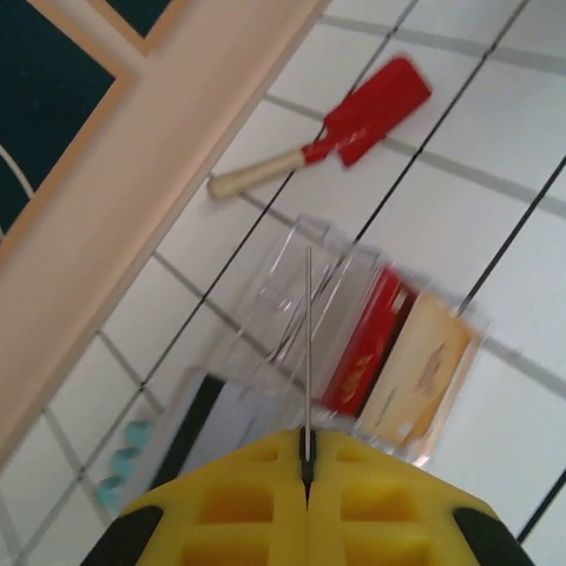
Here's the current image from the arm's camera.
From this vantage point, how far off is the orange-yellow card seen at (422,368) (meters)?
0.273 m
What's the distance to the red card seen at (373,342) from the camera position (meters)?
0.266 m
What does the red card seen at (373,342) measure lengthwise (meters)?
0.084 m
